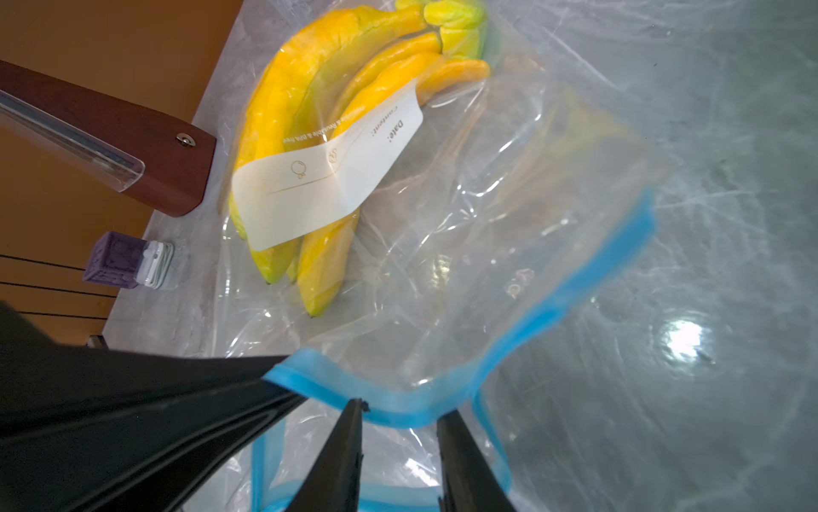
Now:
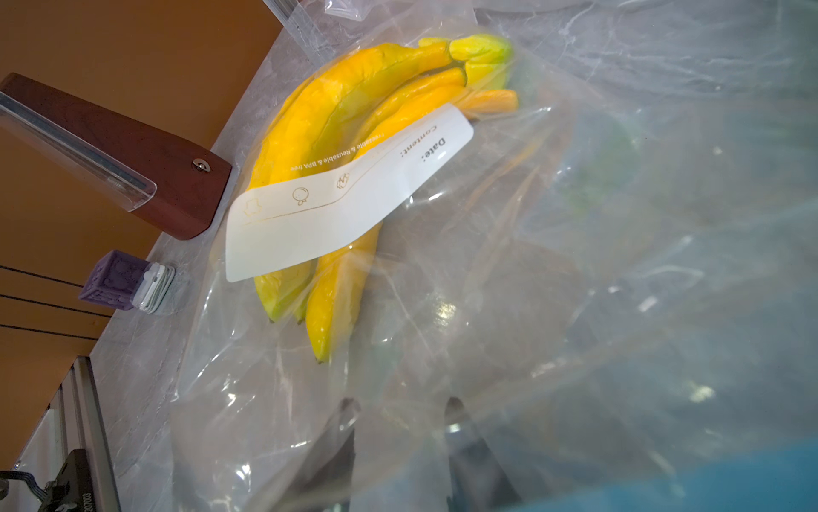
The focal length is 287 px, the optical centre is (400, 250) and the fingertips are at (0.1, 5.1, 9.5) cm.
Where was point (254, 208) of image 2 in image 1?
[257, 181]
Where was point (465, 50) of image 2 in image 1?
[438, 15]
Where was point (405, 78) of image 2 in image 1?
[383, 42]
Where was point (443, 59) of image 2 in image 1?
[418, 24]
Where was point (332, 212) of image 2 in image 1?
[329, 186]
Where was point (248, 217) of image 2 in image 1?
[254, 191]
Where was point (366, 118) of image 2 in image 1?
[346, 85]
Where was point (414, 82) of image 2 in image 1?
[392, 47]
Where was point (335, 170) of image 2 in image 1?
[325, 144]
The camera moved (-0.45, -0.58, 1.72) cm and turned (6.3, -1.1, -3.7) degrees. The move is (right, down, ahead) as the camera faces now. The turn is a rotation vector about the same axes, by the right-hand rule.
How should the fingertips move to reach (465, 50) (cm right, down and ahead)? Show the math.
Match in image 1: (438, 15)
Lens distortion: small, but non-square pixels can throw off triangulation
Depth ≈ 20.3 cm
Right of the camera ≈ 4.6 cm
Down from the camera ≈ -13.2 cm
Offset = (right, down, depth) - fingertips = (4.6, -13.2, 20.3) - (0.1, 5.1, 9.5) = (4.5, -18.3, 10.8) cm
Between the fingers? no
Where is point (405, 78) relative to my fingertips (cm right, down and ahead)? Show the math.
Match in image 1: (383, 42)
Lens distortion: small
With the camera's turn undone = (383, 42) rotated by (-6.3, 1.1, 3.7) degrees = (401, 86)
Disparity in y = 86 - 78 = 8 px, too small to triangulate
Depth ≈ 21.3 cm
Right of the camera ≈ 0.4 cm
Down from the camera ≈ -11.9 cm
Offset = (right, down, depth) - fingertips = (0.4, -11.9, 21.3) - (0.1, 5.1, 9.5) = (0.3, -17.0, 11.8) cm
Between the fingers? no
